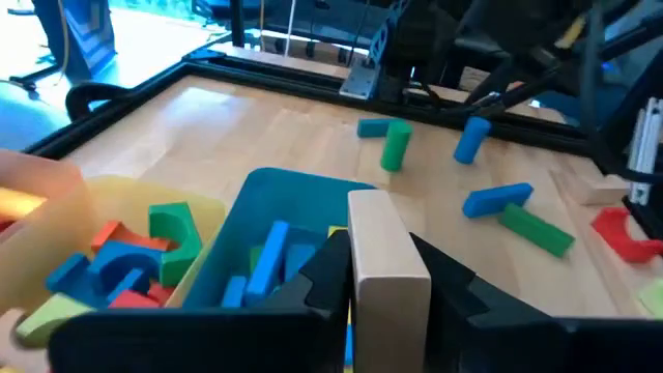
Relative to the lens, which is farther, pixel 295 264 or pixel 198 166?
pixel 198 166

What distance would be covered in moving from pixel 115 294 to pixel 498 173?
0.47 metres

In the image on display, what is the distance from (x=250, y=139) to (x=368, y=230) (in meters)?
0.41

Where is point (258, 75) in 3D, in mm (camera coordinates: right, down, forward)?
(-137, -206, 600)

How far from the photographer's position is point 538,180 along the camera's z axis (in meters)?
0.48

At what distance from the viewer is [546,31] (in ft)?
0.73

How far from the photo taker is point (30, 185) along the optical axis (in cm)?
30.2

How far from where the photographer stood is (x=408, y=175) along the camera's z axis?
449 mm

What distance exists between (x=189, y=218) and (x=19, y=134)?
2254mm

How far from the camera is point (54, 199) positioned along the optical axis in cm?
25.5

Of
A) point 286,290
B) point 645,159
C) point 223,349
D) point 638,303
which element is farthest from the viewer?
point 645,159

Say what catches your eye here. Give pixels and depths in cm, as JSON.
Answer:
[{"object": "pale wooden bar block", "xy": [385, 249], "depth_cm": 8.0}, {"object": "yellow tray", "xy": [114, 197], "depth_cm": 28.8}]

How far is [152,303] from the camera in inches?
8.99

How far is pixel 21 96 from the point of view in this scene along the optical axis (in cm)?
210.5

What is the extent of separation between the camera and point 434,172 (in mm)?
460

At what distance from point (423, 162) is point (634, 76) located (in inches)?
15.80

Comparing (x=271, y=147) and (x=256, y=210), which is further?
(x=271, y=147)

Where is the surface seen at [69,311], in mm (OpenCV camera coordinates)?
(-180, 82, 226)
